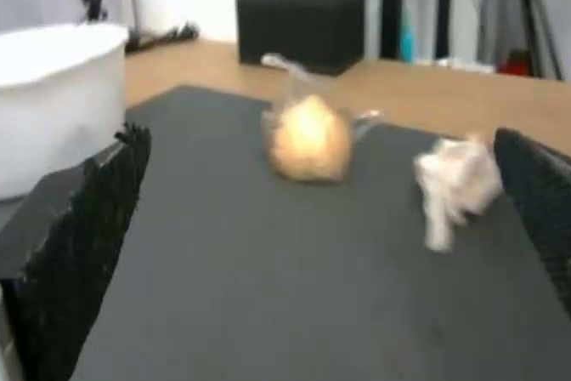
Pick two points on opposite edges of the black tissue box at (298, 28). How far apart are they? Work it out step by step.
Physical size ≈ 22.3 cm
Opposite edges: (238, 27), (363, 31)
Size in the image = sqrt((363 - 238)^2 + (31 - 27)^2) = 125 px
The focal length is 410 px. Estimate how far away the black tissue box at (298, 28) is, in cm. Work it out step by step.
Depth = focal length * physical size / size in the image = 410 * 22.3 / 125 = 73.1 cm
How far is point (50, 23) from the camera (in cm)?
120.4
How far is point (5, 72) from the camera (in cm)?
51.5
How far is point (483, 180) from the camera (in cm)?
33.2
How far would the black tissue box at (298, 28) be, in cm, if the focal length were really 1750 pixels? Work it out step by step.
Depth = focal length * physical size / size in the image = 1750 * 22.3 / 125 = 312.2 cm
